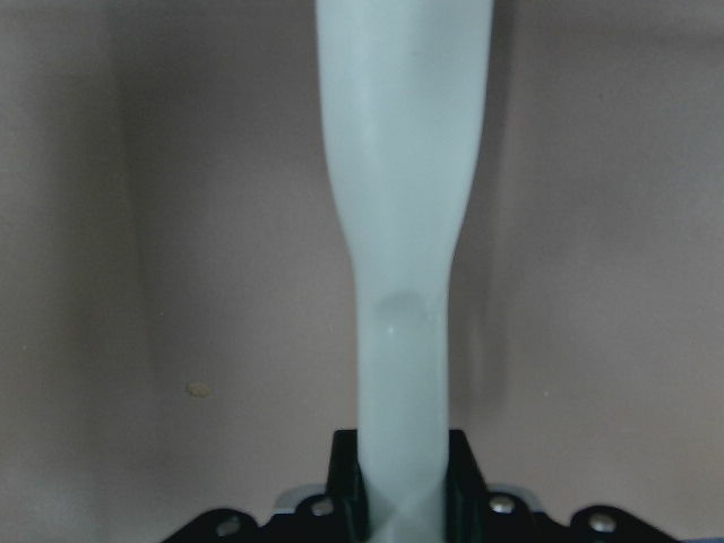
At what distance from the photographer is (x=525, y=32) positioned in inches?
7.01

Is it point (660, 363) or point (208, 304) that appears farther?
point (660, 363)

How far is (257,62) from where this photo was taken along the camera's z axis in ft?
0.584

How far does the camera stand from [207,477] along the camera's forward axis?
0.799ft

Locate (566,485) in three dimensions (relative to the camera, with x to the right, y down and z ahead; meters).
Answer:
(0.099, 0.104, 0.257)

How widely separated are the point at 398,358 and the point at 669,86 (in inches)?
5.75

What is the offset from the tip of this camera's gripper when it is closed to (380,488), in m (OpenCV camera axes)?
(-0.009, -0.004, -0.031)

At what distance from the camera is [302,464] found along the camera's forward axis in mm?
243

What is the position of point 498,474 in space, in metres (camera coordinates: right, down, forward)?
(0.064, 0.096, 0.251)

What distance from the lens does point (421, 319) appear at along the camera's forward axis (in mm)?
131

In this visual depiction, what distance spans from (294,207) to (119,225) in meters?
0.066

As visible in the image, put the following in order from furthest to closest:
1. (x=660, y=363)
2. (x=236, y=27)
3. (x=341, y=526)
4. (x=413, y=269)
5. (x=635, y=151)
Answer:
(x=660, y=363) → (x=635, y=151) → (x=236, y=27) → (x=413, y=269) → (x=341, y=526)

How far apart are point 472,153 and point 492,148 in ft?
0.196

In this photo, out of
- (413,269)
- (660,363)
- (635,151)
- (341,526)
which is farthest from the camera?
(660,363)

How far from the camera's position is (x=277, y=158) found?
0.191 metres

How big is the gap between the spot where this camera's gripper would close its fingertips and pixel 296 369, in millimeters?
78

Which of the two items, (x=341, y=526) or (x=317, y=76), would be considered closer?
(x=341, y=526)

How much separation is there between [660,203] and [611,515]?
14.1 centimetres

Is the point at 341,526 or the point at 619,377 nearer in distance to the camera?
the point at 341,526

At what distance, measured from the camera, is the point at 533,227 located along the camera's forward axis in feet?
0.673

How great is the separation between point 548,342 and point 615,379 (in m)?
0.039

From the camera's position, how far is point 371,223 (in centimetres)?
13.1

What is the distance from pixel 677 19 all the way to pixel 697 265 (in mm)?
96

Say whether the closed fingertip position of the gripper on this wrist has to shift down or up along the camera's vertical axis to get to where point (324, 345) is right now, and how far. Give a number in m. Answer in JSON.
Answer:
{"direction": "up", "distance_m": 0.027}

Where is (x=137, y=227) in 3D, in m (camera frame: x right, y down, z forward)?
(-0.086, -0.017, 0.197)

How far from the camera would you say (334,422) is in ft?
0.772

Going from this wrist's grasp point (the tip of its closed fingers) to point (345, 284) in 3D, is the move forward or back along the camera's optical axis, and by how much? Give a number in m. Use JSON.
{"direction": "forward", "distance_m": 0.050}
